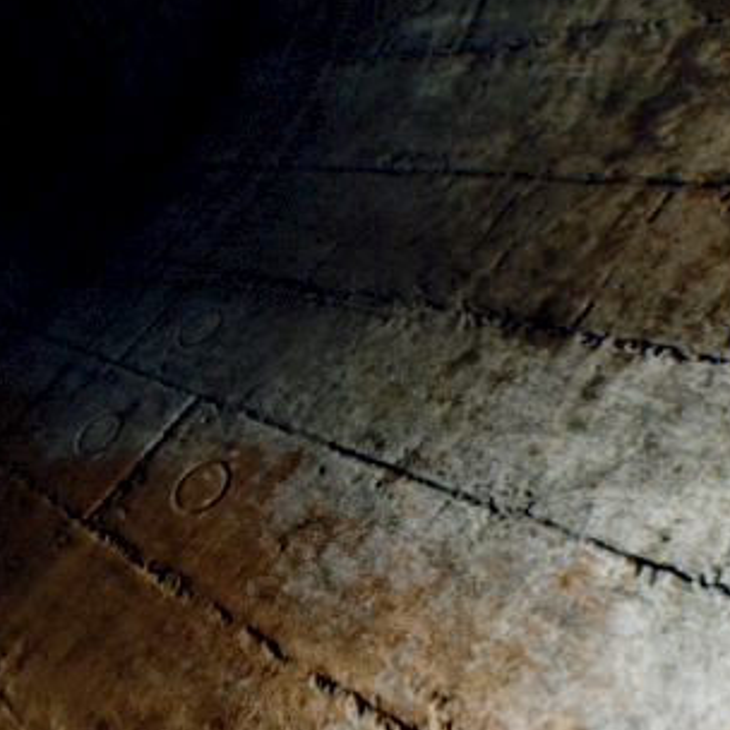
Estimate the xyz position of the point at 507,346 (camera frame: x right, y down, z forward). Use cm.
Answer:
(22, -2, 131)

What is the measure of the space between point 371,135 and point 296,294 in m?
0.49

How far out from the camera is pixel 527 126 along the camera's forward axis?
1.69m

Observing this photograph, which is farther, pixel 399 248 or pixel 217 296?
pixel 217 296

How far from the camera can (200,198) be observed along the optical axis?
2.16 meters

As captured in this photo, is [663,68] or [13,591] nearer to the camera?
[13,591]

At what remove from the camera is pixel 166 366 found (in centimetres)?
167

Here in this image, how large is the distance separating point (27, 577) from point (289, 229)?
0.98 m

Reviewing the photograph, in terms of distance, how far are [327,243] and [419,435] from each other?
2.14 ft

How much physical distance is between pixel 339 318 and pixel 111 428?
53 centimetres

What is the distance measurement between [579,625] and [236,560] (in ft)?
1.75

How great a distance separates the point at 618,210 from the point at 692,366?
0.39 metres

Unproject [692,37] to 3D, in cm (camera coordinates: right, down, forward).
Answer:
(55, -55, 158)

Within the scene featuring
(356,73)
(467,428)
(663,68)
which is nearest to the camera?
(467,428)

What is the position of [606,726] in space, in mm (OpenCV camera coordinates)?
(263, 395, 821)

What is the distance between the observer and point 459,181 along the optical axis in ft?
5.56

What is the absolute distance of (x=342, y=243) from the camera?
1727mm

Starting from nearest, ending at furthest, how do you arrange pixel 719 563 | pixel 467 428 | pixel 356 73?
pixel 719 563
pixel 467 428
pixel 356 73

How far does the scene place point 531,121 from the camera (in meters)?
1.69

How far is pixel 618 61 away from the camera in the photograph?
1.65 meters

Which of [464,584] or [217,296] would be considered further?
[217,296]

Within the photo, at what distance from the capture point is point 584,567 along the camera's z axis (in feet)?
3.19

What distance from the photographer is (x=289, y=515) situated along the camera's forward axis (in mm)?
1216
